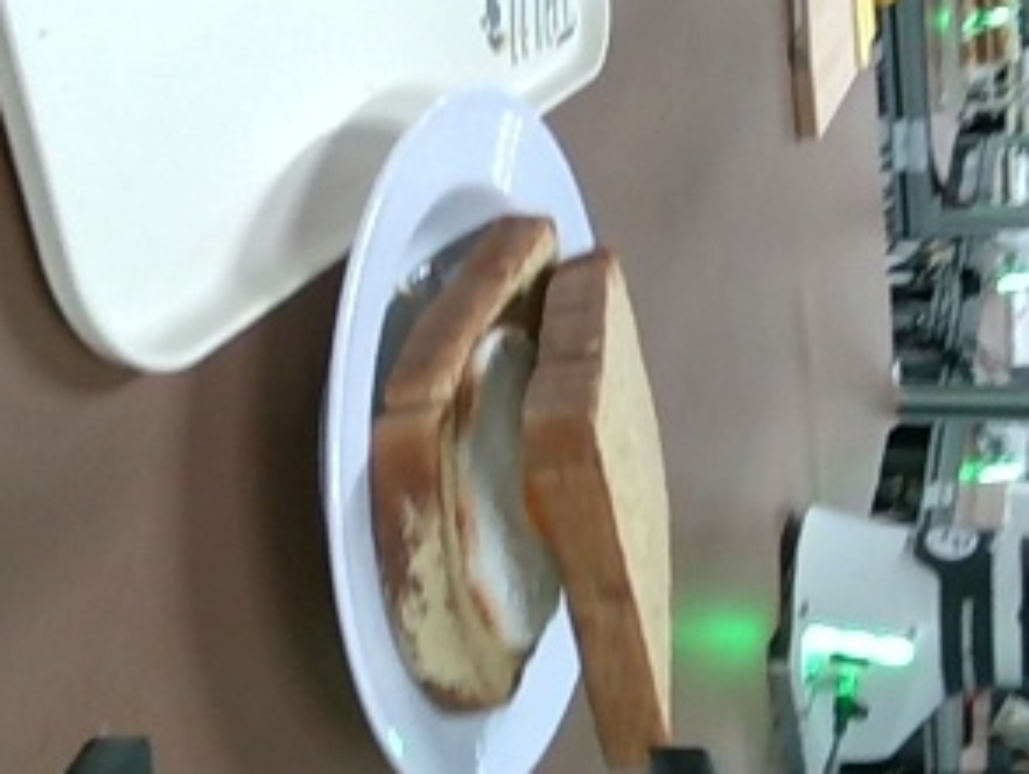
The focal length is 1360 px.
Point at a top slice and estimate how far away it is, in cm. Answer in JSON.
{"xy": [607, 502], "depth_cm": 35.8}
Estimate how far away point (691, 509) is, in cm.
76.2
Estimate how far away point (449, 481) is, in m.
0.357
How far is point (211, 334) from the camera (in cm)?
31.7
